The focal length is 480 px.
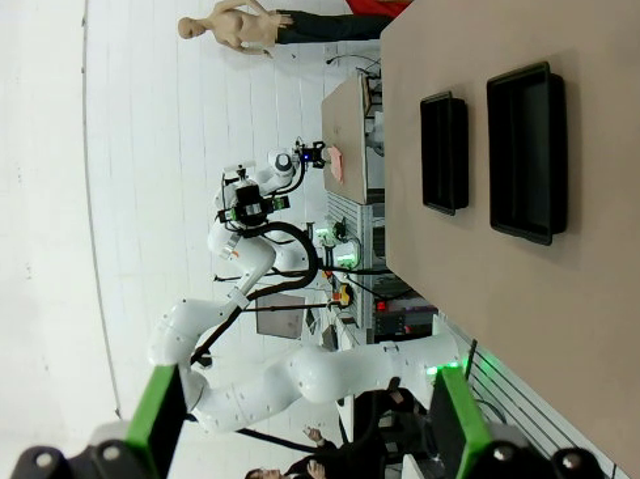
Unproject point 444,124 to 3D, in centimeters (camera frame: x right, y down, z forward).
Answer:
(19.6, -18.0, 71.3)

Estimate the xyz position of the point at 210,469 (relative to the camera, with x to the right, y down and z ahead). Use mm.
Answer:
(-935, 1976, 3659)

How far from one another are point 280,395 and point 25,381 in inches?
131.45

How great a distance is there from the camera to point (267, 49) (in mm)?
3350

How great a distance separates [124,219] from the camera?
10.936 feet

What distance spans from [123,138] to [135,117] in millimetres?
179

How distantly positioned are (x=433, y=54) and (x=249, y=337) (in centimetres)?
322.9

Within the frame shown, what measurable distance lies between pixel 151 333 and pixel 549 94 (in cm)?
356.5

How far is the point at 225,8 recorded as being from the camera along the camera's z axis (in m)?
2.997

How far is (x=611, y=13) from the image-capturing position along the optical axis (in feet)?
1.104

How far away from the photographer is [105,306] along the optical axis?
3371 mm

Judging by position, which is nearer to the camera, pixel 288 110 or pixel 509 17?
pixel 509 17

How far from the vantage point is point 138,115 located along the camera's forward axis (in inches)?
127.93

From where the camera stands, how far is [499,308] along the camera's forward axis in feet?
2.000

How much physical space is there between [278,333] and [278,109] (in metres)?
1.685

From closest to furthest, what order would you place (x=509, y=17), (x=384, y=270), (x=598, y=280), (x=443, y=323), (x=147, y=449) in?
(x=147, y=449)
(x=598, y=280)
(x=509, y=17)
(x=443, y=323)
(x=384, y=270)

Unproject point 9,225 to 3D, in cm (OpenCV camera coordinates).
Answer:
(-237.0, -10.8, 307.5)

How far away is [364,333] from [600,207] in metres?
1.968

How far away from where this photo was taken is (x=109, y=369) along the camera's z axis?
343.8 centimetres

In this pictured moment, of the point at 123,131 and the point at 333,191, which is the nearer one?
the point at 333,191

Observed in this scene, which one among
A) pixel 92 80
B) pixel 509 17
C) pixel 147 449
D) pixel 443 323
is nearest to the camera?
pixel 147 449

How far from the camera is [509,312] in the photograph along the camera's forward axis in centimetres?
58.3
